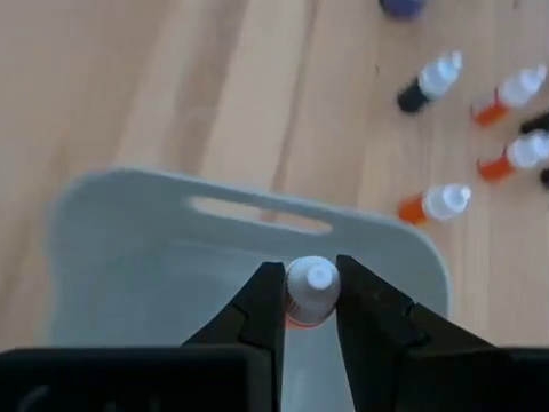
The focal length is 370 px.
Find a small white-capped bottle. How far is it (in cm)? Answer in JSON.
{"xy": [511, 96], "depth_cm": 22.7}
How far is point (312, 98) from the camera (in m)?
0.222
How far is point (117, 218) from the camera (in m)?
0.150
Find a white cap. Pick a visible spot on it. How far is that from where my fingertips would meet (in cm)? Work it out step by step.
Where the fingertips would meet: at (308, 273), depth ≈ 10.9 cm
White cap: at (447, 198), depth ≈ 18.5 cm
Forward = object depth - fingertip depth = 18.5 - 10.9 = 7.6 cm
Right of the fingertips ≈ 7.7 cm
Down from the fingertips ≈ -2.4 cm
Straight-line distance = sqrt(forward^2 + right^2 + down^2) = sqrt(7.6^2 + 7.7^2 + (-2.4)^2) = 11.1 cm
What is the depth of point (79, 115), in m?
0.189
